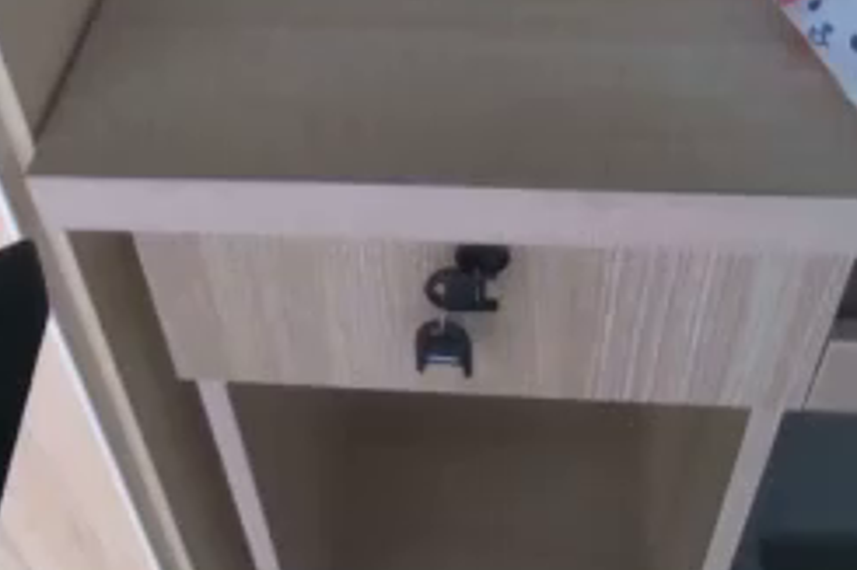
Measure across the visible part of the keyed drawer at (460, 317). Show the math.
Actual size ~ 29.0 cm
Edges: (156, 303), (826, 335)
Size in pixels = sqrt((826 - 156)**2 + (335 - 303)**2) = 671 px
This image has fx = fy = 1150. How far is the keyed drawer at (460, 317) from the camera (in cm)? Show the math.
Distance from the camera = focal length * actual size / size in pixels = 1150 * 29.0 / 671 = 49.7 cm
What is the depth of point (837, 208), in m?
0.417
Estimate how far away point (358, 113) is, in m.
0.459
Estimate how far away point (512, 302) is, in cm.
48.3
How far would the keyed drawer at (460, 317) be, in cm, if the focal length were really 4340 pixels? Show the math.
Distance from the camera = focal length * actual size / size in pixels = 4340 * 29.0 / 671 = 187.6 cm
